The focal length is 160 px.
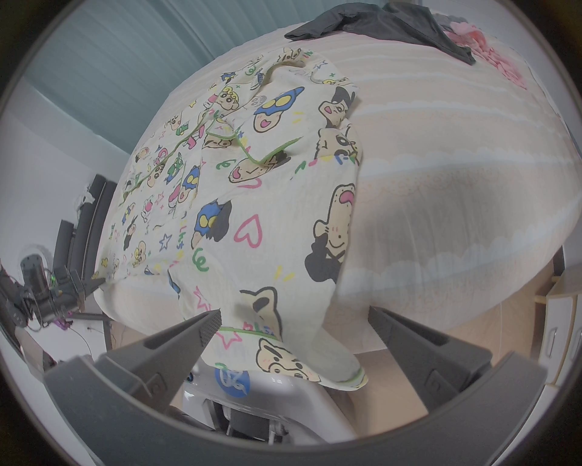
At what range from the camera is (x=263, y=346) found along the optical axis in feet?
0.331

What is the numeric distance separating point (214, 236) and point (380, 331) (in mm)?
132

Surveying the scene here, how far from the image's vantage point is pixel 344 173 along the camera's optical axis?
98mm

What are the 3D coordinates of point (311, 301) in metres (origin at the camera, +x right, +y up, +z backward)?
(0.012, -0.040, -0.087)

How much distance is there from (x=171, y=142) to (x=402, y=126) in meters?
0.404

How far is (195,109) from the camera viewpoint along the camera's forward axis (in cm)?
25.8

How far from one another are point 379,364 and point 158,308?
22.8 cm

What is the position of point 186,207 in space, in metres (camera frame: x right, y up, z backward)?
(-0.112, 0.028, -0.148)

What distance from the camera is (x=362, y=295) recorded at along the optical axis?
0.290ft

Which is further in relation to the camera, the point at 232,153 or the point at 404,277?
the point at 232,153

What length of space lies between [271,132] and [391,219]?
115mm

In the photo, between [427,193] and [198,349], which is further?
[427,193]

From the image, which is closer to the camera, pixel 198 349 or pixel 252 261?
pixel 198 349

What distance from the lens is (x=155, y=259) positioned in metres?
0.157

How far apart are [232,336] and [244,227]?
88 millimetres

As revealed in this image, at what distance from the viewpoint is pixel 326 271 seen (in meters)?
0.090

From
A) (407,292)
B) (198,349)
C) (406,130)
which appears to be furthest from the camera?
(406,130)

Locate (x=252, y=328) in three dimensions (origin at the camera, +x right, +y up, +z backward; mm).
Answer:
(-28, -71, -105)

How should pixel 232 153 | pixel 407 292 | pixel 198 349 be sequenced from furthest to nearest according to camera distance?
pixel 232 153, pixel 407 292, pixel 198 349

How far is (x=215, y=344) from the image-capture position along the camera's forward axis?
11.3cm

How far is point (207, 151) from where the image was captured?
0.527ft

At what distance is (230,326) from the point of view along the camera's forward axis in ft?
0.361

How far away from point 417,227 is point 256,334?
13.5 cm
